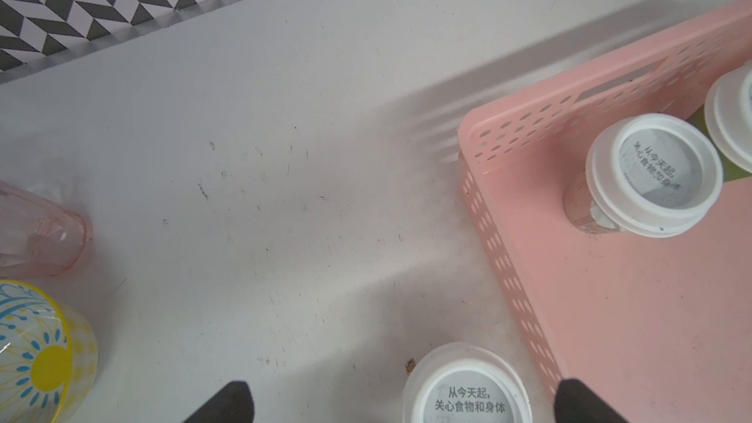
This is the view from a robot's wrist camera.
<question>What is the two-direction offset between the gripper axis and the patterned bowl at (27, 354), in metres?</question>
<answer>0.276 metres left / 0.122 metres down</answer>
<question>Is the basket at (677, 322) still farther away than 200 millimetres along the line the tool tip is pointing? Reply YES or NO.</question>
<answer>NO</answer>
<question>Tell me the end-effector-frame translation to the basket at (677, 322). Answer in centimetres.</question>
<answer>22.5 centimetres right / 9.6 centimetres down / 11.4 centimetres forward</answer>
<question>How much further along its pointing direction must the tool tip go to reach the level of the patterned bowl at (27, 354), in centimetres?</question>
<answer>10.9 centimetres</answer>
